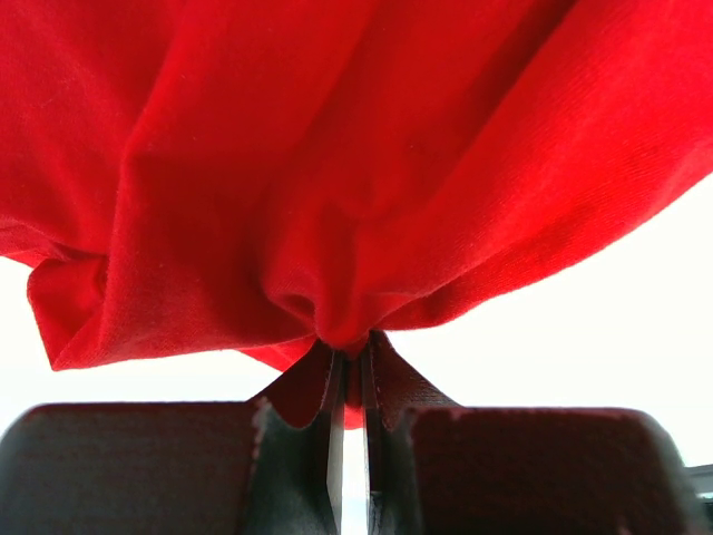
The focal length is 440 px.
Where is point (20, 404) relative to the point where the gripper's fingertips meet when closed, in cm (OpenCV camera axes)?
(-23.3, 8.0, 14.9)

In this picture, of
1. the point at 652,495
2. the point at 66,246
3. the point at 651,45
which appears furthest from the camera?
the point at 66,246

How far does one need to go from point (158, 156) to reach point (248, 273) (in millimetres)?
38

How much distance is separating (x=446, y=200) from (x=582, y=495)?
6.3 centimetres

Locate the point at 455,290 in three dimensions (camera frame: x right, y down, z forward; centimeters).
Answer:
(2.4, 0.5, 10.2)

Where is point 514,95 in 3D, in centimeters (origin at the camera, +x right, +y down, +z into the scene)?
(2.7, -2.9, 7.3)

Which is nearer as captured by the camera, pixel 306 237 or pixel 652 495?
pixel 652 495

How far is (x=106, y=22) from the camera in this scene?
0.253ft

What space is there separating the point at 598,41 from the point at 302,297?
0.08 metres

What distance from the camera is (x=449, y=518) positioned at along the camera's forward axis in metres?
0.03

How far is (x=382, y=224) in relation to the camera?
0.09 m

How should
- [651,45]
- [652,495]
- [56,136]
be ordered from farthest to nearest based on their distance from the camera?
[56,136]
[651,45]
[652,495]

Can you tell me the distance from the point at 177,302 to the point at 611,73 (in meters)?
0.10

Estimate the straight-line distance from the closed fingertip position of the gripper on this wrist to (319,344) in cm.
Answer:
3.9

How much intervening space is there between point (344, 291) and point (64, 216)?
0.258ft

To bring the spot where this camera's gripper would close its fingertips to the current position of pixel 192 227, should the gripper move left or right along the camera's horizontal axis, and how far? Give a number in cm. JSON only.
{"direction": "left", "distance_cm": 3.6}

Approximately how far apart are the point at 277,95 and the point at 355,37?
18 millimetres

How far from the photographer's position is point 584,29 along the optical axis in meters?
0.06

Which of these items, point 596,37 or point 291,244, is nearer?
point 596,37

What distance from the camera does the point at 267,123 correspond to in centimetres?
8.6

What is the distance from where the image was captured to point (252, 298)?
0.12 m

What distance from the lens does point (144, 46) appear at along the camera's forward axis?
0.261 ft

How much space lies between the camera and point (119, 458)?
0.03m

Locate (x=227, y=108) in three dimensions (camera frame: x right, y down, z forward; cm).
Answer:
(-2.4, -3.0, 8.1)

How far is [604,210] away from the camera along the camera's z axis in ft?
0.27

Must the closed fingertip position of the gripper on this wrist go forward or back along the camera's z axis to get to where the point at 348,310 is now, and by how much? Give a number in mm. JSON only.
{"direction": "back", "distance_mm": 45}
